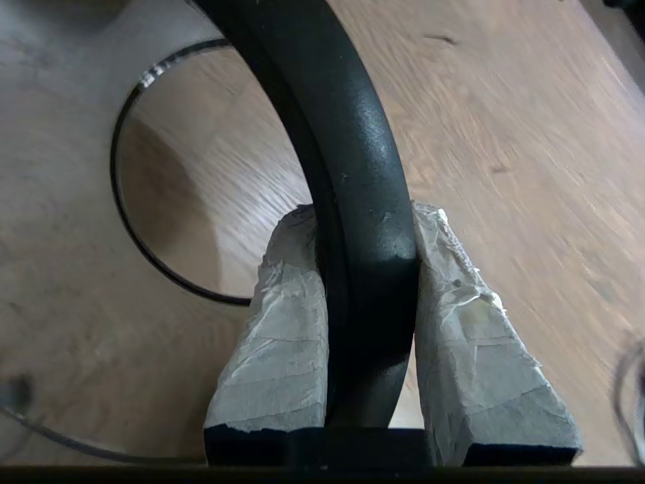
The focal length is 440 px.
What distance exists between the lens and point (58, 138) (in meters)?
0.448

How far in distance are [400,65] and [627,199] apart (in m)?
0.584

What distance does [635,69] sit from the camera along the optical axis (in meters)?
0.979

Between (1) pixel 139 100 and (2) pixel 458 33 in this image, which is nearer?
(1) pixel 139 100

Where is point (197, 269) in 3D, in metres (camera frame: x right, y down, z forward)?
(-0.142, 0.031, 0.505)

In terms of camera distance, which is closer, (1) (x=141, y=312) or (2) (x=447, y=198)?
(1) (x=141, y=312)

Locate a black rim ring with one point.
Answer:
(359, 165)

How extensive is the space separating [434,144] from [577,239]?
352mm

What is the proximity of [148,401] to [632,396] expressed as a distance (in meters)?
0.852

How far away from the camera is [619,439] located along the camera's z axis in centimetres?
78.4

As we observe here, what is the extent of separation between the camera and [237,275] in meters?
0.530

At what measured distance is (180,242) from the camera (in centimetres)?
49.9

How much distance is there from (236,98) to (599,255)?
2.352 feet

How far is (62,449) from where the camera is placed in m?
0.414

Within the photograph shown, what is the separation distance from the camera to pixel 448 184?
0.679m

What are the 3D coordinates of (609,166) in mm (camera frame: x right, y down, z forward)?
(577, -151, 883)

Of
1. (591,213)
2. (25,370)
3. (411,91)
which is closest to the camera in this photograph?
(25,370)

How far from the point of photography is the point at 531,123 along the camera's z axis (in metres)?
0.786
